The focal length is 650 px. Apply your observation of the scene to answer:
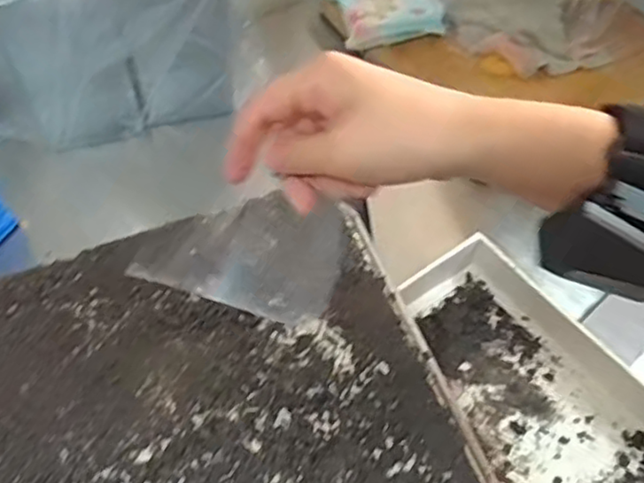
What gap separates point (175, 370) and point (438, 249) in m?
0.545

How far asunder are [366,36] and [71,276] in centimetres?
48.8

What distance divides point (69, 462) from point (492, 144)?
0.286m

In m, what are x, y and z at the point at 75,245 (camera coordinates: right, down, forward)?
(-0.315, 0.006, 0.814)

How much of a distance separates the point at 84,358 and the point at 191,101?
423 millimetres

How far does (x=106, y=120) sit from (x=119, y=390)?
0.428 m

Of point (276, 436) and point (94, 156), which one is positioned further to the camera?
point (94, 156)

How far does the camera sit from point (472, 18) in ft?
2.657

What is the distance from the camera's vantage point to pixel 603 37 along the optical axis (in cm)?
80.6

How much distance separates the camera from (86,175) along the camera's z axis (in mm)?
768

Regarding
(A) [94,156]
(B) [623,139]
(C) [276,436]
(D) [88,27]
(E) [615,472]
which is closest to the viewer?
(B) [623,139]

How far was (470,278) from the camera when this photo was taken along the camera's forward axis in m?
0.634

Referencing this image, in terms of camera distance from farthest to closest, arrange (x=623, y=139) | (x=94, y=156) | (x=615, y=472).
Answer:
(x=94, y=156), (x=615, y=472), (x=623, y=139)

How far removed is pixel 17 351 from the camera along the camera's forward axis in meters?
0.393

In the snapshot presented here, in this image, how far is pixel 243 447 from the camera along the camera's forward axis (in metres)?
0.360

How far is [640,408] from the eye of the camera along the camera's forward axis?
0.549 metres

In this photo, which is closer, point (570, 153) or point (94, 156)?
point (570, 153)

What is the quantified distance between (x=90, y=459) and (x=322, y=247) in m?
0.198

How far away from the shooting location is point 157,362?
392mm

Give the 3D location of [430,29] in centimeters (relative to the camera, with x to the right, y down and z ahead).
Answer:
(12.9, -25.1, 80.5)

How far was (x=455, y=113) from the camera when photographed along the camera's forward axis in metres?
0.326

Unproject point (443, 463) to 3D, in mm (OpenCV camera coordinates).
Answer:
(69, 126, 360)

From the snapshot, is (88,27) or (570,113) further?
(88,27)
